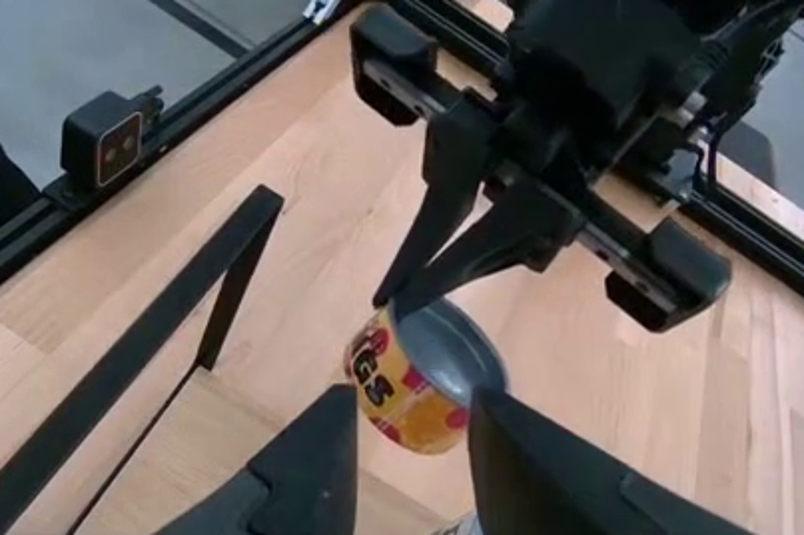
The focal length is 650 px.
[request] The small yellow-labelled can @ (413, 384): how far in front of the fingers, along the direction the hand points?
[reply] 5.6 inches
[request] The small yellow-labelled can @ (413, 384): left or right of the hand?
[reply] right
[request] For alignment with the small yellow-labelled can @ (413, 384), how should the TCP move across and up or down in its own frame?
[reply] right by 0.6 inches / down by 2.5 inches
